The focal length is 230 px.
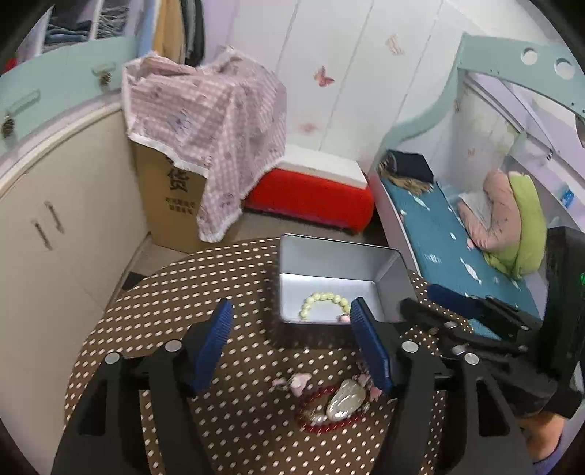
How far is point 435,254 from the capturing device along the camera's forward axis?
0.873m

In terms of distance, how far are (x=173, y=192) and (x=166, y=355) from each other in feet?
3.110

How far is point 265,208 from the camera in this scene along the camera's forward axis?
1.361 m

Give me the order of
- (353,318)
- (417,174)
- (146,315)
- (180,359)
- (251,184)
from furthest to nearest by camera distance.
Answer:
(417,174), (251,184), (146,315), (353,318), (180,359)

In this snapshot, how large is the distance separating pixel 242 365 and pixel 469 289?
3.342 ft

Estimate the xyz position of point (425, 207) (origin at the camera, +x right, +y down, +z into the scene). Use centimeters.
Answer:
(77.1, -21.8, 115.5)

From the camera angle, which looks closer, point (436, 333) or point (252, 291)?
point (436, 333)

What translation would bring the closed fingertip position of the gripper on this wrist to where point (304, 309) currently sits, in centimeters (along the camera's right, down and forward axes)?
(1.2, 3.5, 10.8)

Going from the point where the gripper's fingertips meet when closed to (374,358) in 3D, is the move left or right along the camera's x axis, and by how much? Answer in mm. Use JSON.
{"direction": "right", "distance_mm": 33}

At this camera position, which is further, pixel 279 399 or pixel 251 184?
pixel 251 184

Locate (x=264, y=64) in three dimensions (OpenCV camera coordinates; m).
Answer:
(-0.169, -1.076, 1.022)

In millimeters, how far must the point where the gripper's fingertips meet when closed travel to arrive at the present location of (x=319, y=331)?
62

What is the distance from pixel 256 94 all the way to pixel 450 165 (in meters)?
1.488

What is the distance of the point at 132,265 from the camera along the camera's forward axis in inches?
37.48

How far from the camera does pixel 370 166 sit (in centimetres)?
148.6

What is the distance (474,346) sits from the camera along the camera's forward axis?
95 mm

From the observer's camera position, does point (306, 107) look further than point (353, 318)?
Yes

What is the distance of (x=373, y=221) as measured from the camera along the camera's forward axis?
1.625 meters

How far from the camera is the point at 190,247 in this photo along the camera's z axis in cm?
107.6

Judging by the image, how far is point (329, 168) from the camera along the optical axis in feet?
4.139

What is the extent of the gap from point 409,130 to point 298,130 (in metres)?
0.751

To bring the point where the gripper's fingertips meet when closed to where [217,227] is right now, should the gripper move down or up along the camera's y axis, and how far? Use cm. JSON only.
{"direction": "up", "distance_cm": 9.5}

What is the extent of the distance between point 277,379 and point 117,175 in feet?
3.016

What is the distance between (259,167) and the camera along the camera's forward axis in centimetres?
107.5

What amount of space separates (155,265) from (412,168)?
1.569m

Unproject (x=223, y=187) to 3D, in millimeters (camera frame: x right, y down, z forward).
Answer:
(-231, -189, 709)

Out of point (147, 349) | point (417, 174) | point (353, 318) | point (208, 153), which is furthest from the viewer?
point (417, 174)
